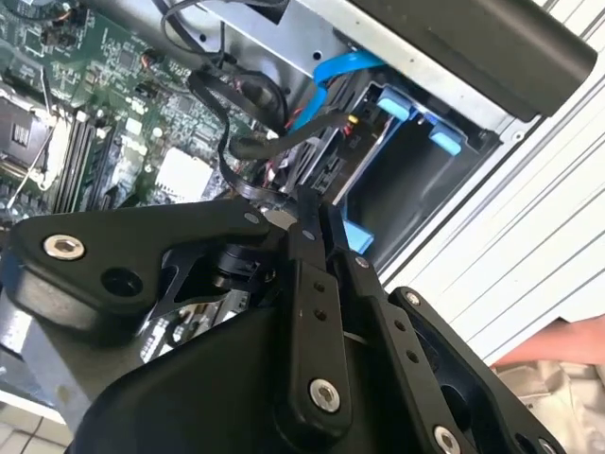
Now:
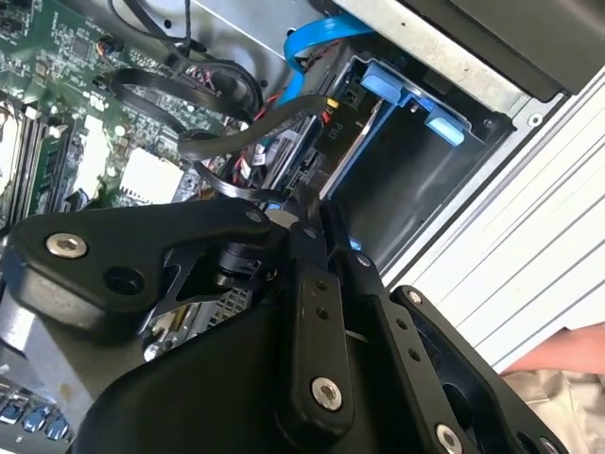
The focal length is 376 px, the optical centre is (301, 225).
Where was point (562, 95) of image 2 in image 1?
[540, 116]
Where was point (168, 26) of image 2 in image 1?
[203, 39]
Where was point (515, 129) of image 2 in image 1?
[502, 143]
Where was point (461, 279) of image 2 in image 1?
[463, 271]
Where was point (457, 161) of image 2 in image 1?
[456, 167]
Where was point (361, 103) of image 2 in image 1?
[376, 118]
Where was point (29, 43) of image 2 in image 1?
[81, 54]
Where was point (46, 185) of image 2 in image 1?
[90, 180]
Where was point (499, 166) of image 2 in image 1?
[489, 173]
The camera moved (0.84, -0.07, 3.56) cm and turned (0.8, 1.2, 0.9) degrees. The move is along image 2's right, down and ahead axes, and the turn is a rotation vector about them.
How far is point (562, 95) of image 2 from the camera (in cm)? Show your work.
In image 1: (540, 116)
Lens distortion: small
Without the rotation = (540, 116) rotated by (-0.8, -1.2, -0.9) degrees = (527, 119)
Shift in x = 527 - 562 = -35 px
Pixels from centre = 527 - 301 = 226 px
Depth = (focal length * move right - pixels from centre * move ahead) / shift = (376 * 0.84 - 226 * 3.56) / (-35) = (315.84 - 804.56) / (-35) = -488.72 / (-35) = 14.0 cm
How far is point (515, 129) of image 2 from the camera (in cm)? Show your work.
In image 1: (502, 143)
Lens distortion: small
Without the rotation = (502, 143) rotated by (-0.8, -1.2, -0.9) degrees = (490, 146)
Shift in x = 490 - 515 = -25 px
Pixels from centre = 490 - 301 = 189 px
Depth = (focal length * move right - pixels from centre * move ahead) / shift = (376 * 0.84 - 189 * 3.56) / (-25) = (315.84 - 672.84) / (-25) = -357 / (-25) = 14.3 cm
